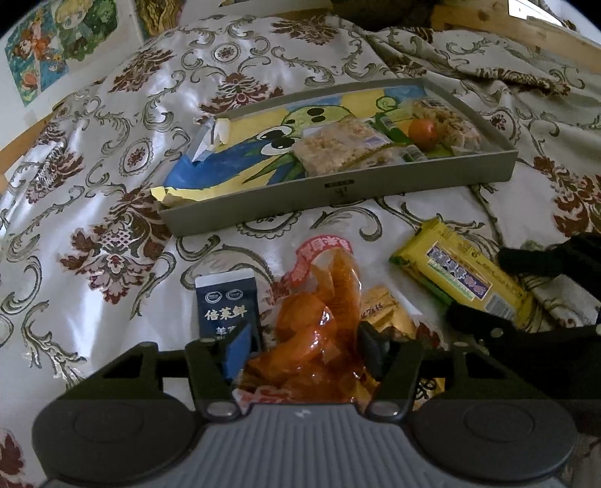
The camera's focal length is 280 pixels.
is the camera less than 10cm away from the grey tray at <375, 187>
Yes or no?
no

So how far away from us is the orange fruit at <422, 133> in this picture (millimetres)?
~252mm

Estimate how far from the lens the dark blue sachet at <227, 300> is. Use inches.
~7.3in

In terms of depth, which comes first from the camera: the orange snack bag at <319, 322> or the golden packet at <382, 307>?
the orange snack bag

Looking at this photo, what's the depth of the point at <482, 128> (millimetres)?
~239mm

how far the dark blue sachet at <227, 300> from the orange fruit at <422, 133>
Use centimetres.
~24.8cm

